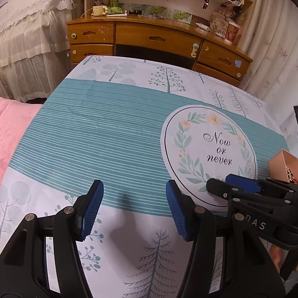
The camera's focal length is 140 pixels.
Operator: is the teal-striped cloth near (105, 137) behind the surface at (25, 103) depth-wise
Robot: No.
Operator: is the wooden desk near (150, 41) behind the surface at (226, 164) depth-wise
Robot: Yes.
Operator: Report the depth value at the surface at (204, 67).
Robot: Roughly 0.724 m.
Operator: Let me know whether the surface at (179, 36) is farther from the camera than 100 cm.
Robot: No.
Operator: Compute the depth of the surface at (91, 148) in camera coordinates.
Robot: Roughly 0.187 m.
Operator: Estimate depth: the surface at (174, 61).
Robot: Roughly 0.734 m.
